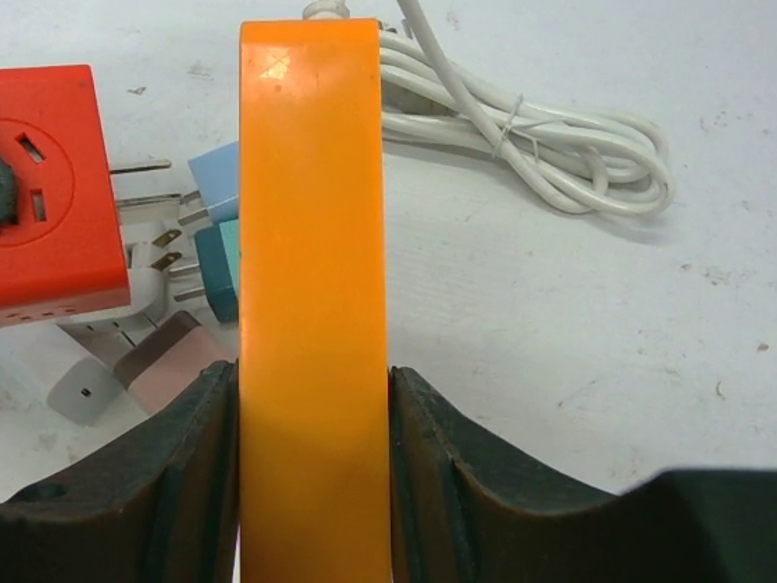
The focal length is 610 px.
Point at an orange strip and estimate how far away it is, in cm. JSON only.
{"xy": [314, 305], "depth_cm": 12.5}
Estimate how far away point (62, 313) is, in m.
0.164
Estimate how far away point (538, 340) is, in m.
0.270
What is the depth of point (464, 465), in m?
0.081
